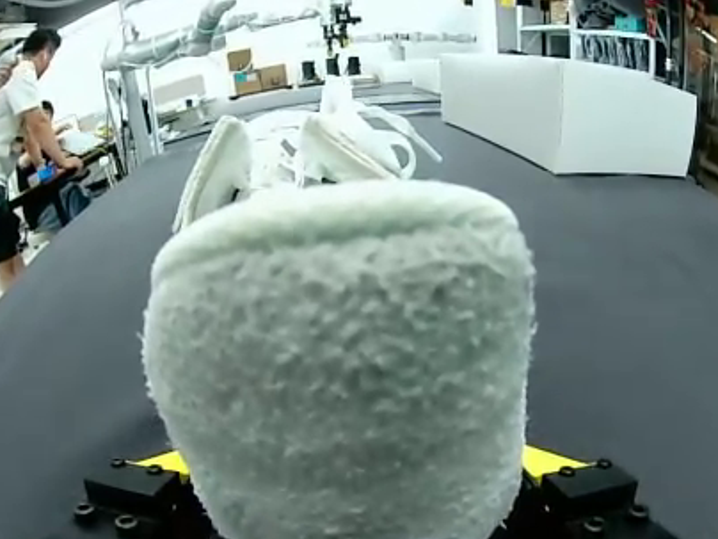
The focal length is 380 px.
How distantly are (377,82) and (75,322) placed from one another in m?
2.025

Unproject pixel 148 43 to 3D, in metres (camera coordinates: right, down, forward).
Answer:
(-0.979, -1.097, 1.322)

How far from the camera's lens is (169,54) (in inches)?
55.44

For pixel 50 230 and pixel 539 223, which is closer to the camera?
pixel 539 223

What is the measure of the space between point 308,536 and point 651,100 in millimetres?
564

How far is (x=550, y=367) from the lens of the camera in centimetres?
15.5

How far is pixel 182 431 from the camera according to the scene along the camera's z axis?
59 millimetres

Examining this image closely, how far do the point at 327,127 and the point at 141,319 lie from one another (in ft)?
0.586

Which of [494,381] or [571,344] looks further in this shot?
[571,344]

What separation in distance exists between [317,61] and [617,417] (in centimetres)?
434.4

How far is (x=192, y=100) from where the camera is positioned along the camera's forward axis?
3775mm

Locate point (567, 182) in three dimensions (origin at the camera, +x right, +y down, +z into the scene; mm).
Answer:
(236, -105, 372)

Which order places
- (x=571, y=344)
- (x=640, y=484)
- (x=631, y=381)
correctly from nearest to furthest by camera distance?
(x=640, y=484) < (x=631, y=381) < (x=571, y=344)

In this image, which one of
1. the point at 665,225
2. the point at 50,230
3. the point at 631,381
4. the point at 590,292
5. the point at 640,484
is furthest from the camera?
the point at 50,230

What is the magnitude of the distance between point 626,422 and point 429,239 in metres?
0.141

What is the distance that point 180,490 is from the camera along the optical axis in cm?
7.0

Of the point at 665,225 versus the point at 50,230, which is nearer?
the point at 665,225

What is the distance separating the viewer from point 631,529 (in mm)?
45

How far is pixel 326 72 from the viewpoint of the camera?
3.489m

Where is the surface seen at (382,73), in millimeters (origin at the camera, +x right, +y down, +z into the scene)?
(154, -1312, 2253)

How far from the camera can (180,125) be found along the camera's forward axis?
12.334 feet

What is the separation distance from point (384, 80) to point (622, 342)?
2.417 meters

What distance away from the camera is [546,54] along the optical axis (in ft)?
12.575
